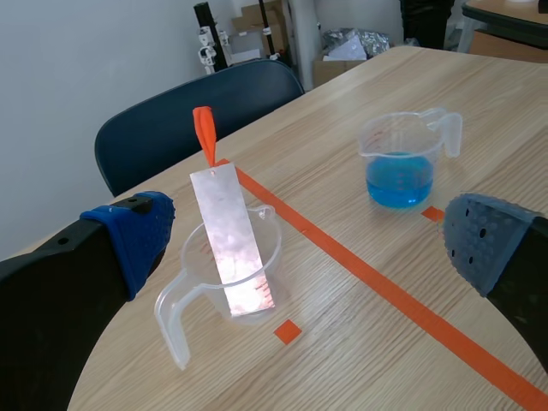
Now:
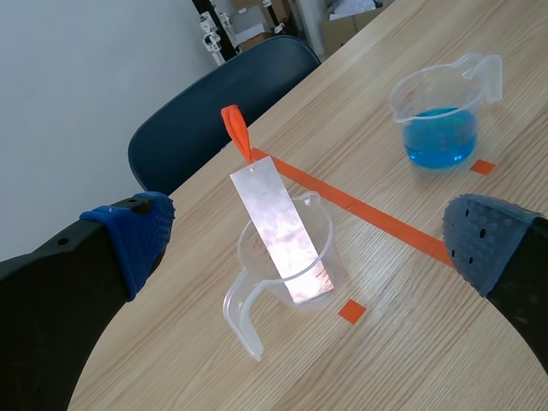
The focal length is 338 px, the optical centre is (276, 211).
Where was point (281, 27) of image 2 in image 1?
[276, 57]
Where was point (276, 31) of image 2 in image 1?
[270, 58]
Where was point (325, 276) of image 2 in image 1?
[266, 291]
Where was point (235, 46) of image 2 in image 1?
[228, 64]
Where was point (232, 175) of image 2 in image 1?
[192, 175]
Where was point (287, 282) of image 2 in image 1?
[226, 290]
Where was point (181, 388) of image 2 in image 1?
[94, 389]
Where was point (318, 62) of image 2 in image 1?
[302, 92]
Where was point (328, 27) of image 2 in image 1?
[320, 67]
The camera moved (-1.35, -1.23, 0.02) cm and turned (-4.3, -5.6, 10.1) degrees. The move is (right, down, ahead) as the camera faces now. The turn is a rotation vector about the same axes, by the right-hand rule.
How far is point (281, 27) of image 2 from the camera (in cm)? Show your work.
Same point in image 1: (276, 57)
Lens distortion: small
Corrected for the turn = (276, 57) rotated by (4.3, 5.6, -10.1) degrees = (279, 25)
Shift in x = 279 − 281 = -2 px, too small to triangulate
Estimated depth ≈ 186.9 cm
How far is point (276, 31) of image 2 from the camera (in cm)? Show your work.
Same point in image 1: (270, 58)
Lens distortion: small
Corrected for the turn = (270, 58) rotated by (4.3, 5.6, -10.1) degrees = (273, 27)
Shift in y = 27 − 31 = -4 px, too small to triangulate
Estimated depth ≈ 187.3 cm
